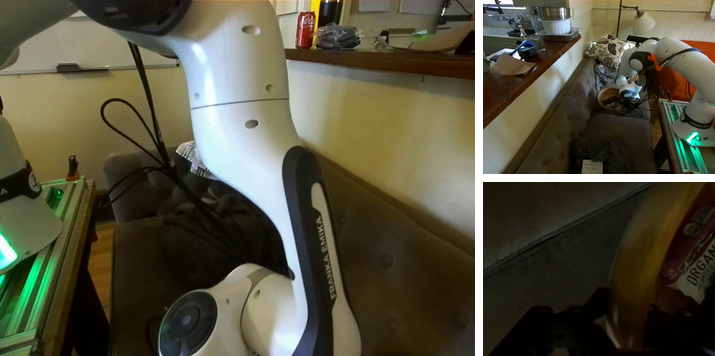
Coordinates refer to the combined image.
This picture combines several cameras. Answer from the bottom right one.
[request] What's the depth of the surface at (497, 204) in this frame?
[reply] It's 0.164m away.
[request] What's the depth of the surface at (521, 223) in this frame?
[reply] It's 0.185m away.
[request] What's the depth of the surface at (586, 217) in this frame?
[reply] It's 0.229m away.
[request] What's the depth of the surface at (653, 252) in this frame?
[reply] It's 0.116m away.
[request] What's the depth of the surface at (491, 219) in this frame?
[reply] It's 0.166m away.
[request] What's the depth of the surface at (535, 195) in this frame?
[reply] It's 0.180m away.
